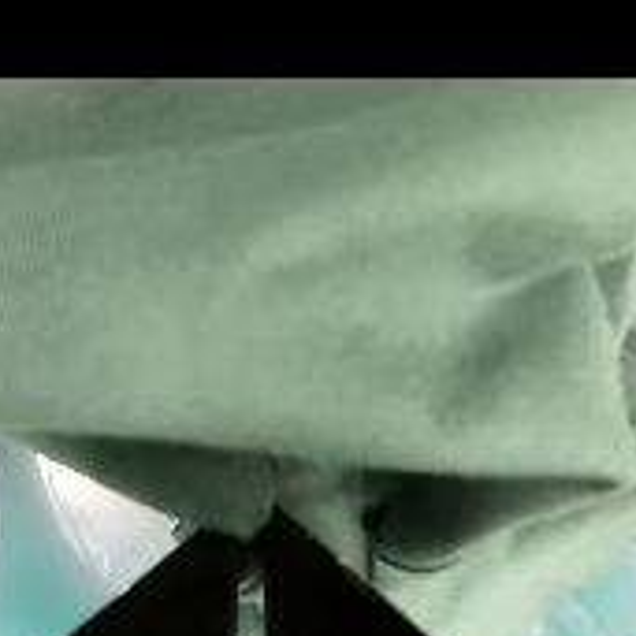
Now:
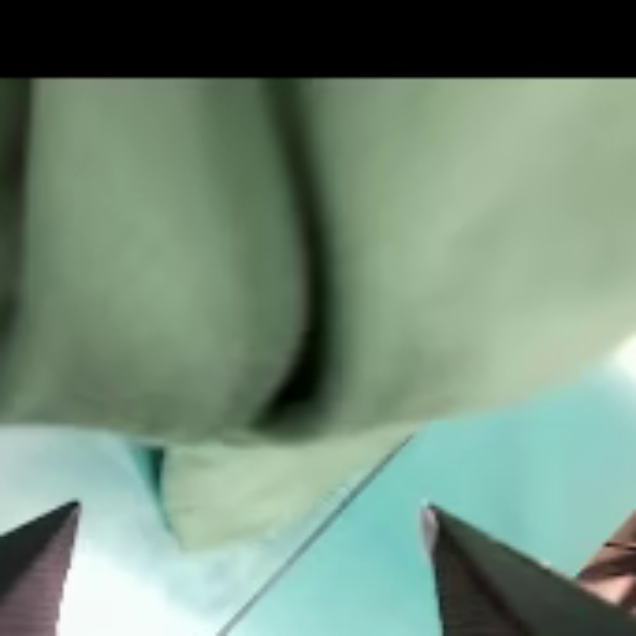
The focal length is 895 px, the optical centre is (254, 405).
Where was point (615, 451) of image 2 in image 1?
out of view
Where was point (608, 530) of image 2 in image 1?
out of view
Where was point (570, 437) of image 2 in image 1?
out of view
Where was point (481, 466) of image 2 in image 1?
out of view
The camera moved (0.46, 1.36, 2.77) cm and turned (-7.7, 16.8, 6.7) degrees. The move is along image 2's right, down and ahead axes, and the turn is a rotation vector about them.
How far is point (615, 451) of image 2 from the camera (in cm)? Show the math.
Same point in image 1: out of view, so can't triangulate
Depth: about 45.0 cm
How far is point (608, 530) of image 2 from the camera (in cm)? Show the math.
Same point in image 1: out of view, so can't triangulate
Depth: about 47.1 cm
